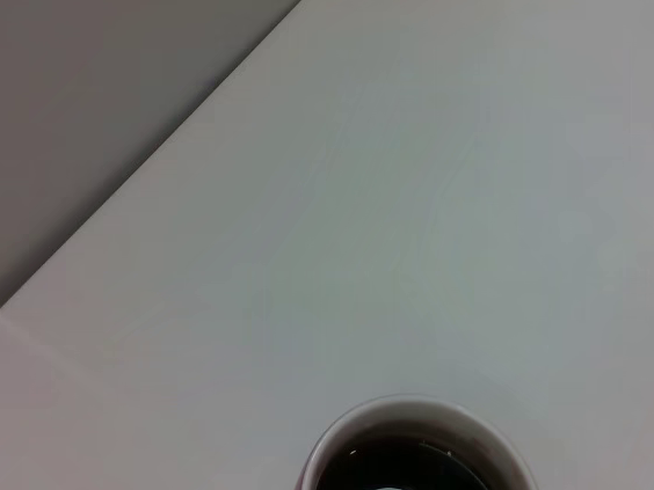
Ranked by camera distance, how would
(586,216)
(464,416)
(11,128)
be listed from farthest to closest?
(586,216) → (11,128) → (464,416)

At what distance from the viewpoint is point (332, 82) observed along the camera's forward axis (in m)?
0.47

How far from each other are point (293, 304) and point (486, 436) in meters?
0.15

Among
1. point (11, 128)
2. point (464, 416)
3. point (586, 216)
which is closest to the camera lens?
point (464, 416)

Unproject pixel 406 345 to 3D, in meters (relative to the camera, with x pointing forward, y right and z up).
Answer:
(0.362, 0.041, -0.052)

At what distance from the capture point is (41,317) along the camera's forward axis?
1.209 ft

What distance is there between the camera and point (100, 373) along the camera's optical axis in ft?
1.15

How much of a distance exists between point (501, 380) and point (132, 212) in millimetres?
222

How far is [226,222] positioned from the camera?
40.4 cm

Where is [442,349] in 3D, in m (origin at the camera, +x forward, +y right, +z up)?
(0.360, 0.059, -0.053)

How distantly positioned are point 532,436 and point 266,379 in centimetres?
13.0

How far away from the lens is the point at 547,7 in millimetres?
509

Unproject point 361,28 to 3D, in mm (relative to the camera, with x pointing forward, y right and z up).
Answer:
(497, 24, 151)

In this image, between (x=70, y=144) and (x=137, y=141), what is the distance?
5.8 cm

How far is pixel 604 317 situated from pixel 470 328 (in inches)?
2.77

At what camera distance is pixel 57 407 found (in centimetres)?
34.2

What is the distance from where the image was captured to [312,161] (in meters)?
0.43

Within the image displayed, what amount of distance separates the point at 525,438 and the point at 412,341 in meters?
0.07

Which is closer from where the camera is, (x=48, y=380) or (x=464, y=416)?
(x=464, y=416)

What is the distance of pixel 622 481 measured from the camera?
0.33m

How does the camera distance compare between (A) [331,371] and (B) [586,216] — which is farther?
(B) [586,216]

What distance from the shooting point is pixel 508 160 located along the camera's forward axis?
1.413ft
